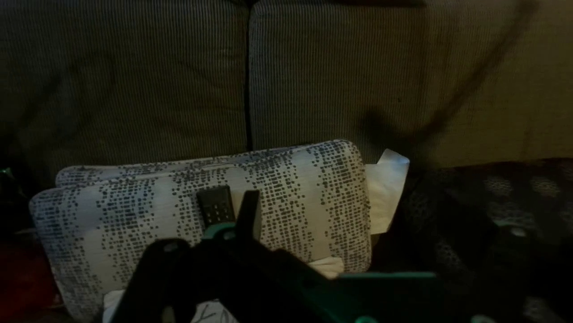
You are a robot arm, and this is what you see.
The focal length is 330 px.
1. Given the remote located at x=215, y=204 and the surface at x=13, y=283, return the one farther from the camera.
It would be the surface at x=13, y=283.
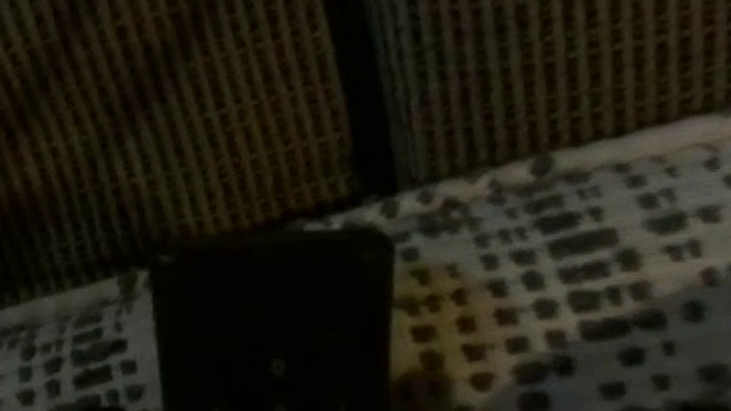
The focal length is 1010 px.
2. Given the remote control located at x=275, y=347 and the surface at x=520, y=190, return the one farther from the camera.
It would be the surface at x=520, y=190.
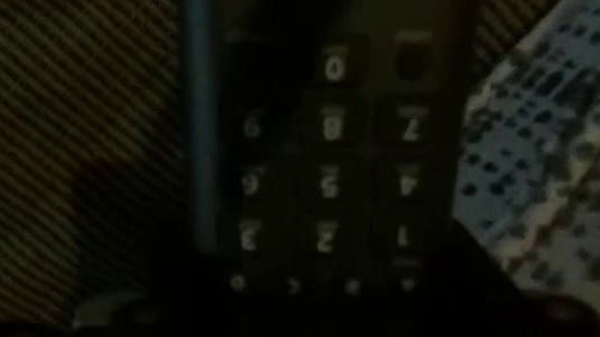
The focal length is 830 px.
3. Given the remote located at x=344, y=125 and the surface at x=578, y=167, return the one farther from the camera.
It would be the surface at x=578, y=167.
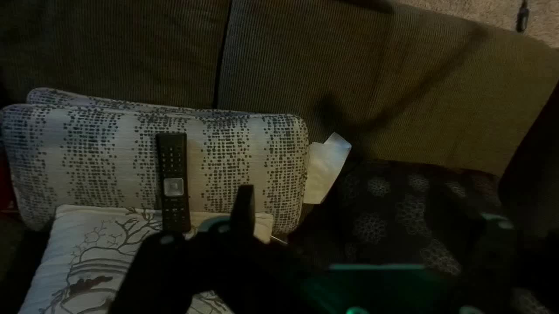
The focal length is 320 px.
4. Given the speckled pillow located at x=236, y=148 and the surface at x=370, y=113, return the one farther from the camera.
It would be the surface at x=370, y=113.
